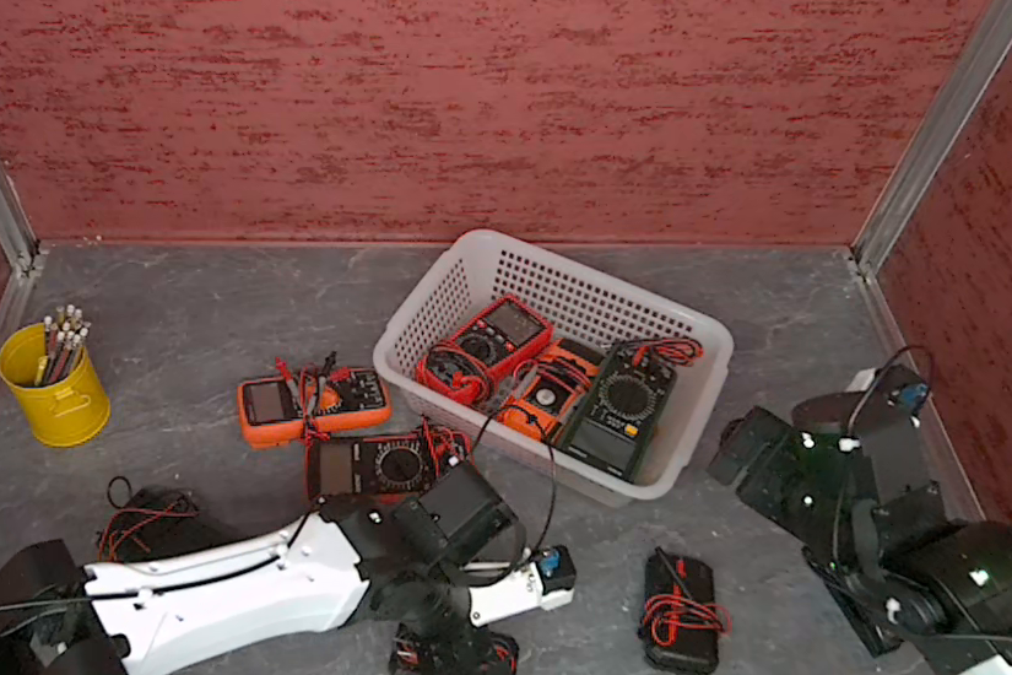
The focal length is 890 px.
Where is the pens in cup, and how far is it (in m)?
(66, 328), 0.912 m
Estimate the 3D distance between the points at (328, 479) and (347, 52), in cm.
48.8
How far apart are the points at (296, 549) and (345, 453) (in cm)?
42.7
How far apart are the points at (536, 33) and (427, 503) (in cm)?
59.6
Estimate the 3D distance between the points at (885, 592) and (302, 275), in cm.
84.0
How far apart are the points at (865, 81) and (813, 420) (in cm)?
69.0
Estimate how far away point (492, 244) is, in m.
1.10
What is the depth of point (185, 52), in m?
1.03
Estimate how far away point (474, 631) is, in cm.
72.5
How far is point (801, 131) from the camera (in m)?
1.12
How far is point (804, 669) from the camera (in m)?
0.88
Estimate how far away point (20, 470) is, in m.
1.02
